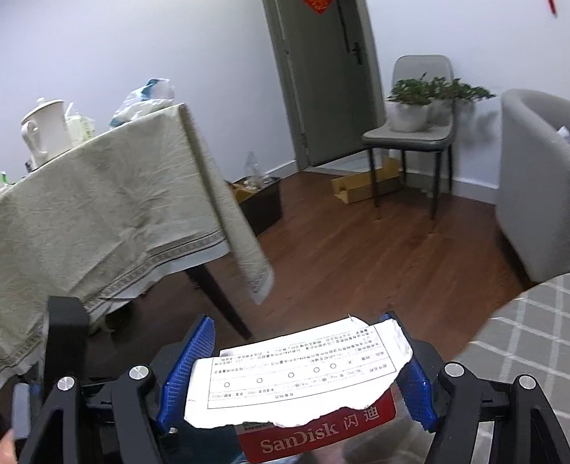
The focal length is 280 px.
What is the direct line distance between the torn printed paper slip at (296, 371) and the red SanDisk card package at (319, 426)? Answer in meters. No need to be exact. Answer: About 0.04 m.
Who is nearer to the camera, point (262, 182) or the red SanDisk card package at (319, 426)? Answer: The red SanDisk card package at (319, 426).
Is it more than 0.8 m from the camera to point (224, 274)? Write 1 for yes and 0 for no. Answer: 1
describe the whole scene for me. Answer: a gripper with black and blue fingers is holding a torn piece of printed paper and a red sandisk package in a room with a dark wood floor. on the left is a table with a beige cloth and a white pitcher, and at the back there's a grey door and a chair with a potted plant on it. part of a grey armchair and a grey checked surface show on the right.
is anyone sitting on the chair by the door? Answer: no, there's a potted plant on it instead of a person.
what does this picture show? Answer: a gripper holding a torn printed slip and a red sandisk package in a room with a cloth-covered table, a chair with a plant on it and a grey armchair.
